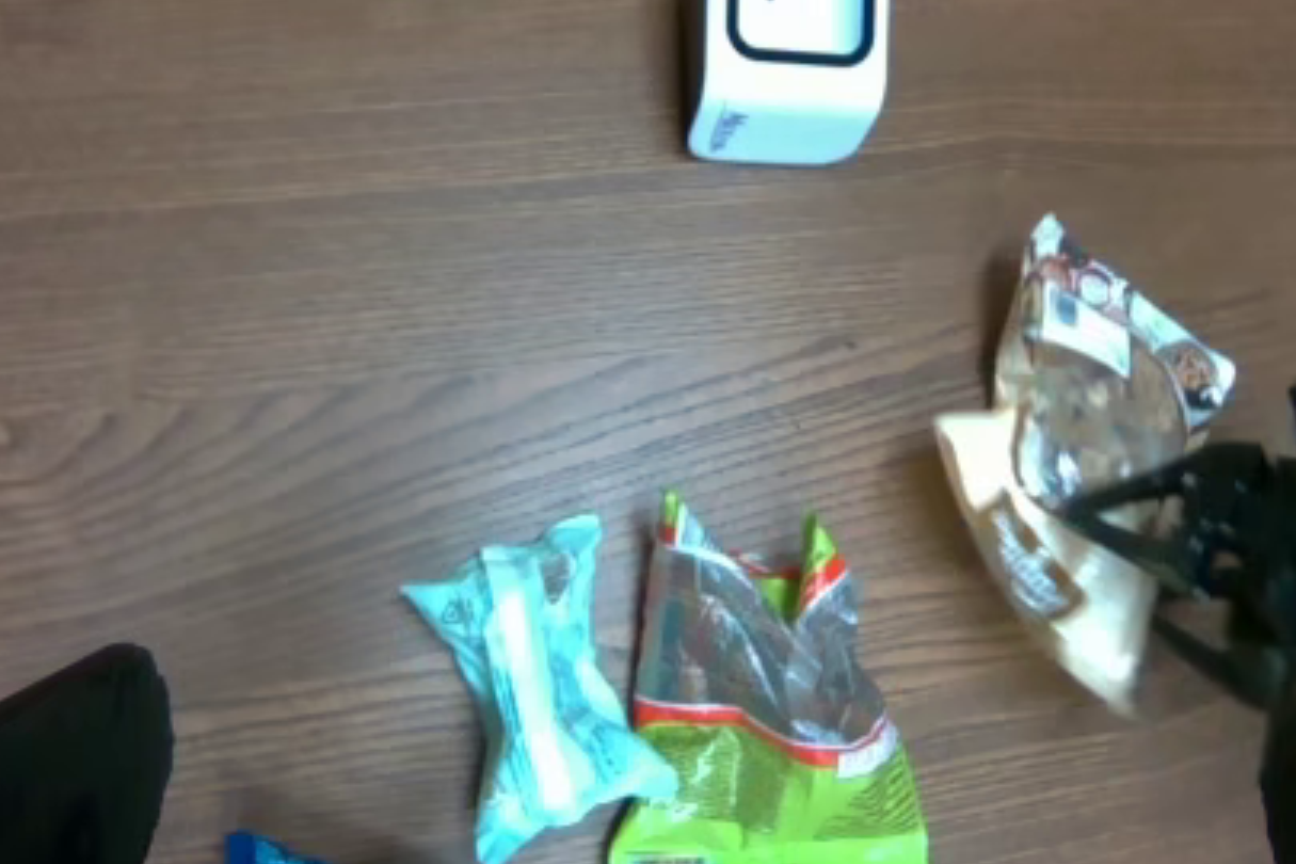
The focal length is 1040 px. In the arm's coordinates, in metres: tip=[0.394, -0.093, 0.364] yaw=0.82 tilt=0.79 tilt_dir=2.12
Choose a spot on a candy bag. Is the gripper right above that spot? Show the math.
Candy bag: pixel (574, 763)
Spot straight below the gripper: (476, 663)
Offset right in the picture ≈ 0.040 m
Offset up in the picture ≈ -0.037 m
Picture right, in the arm's axes = (cos(yaw), sin(yaw)) = (cos(0.82), sin(0.82)) = (0.682, 0.731)
Picture up, in the arm's axes = (-sin(yaw), cos(yaw)) = (-0.731, 0.682)
Move = offset right × picture right + offset up × picture up = 0.040 × (0.682, 0.731) + (-0.037) × (-0.731, 0.682) = (0.054, 0.004) m
New position = tip + move = (0.394, -0.093) + (0.054, 0.004) = (0.448, -0.089) m
Distance to move = √(0.054² + 0.004²) = 0.054 m
Lined up (within 0.02 m)? 0.054 ≥ 0.02, so no
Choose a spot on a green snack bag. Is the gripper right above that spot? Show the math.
Green snack bag: pixel (785, 827)
Spot straight below the gripper: (476, 663)
Offset right in the picture ≈ 0.131 m
Offset up in the picture ≈ -0.064 m
Picture right, in the arm's axes = (cos(yaw), sin(yaw)) = (cos(0.82), sin(0.82)) = (0.682, 0.731)
Picture up, in the arm's axes = (-sin(yaw), cos(yaw)) = (-0.731, 0.682)
Move = offset right × picture right + offset up × picture up = 0.131 × (0.682, 0.731) + (-0.064) × (-0.731, 0.682) = (0.136, 0.052) m
New position = tip + move = (0.394, -0.093) + (0.136, 0.052) = (0.530, -0.041) m
Distance to move = √(0.136² + 0.052²) = 0.146 m
Lined up (within 0.02 m)? 0.146 ≥ 0.02, so no
